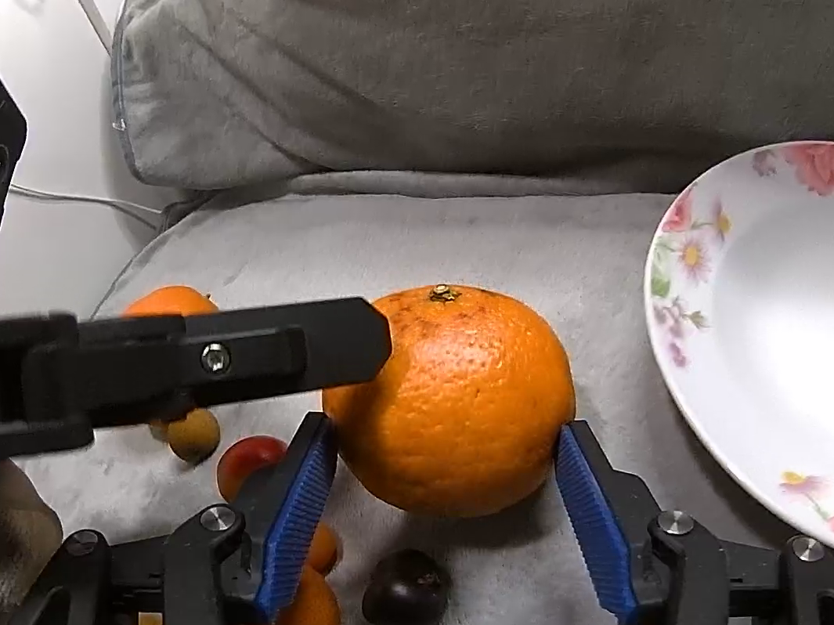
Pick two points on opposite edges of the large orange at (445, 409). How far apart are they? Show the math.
Real size ≈ 6.1 cm
Endpoints: (400, 507), (499, 294)
Apparent size = √((499 - 400)² + (507 - 294)²) = 235 px
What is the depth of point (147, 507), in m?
0.186
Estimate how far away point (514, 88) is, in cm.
21.0
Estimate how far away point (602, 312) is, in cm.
18.0
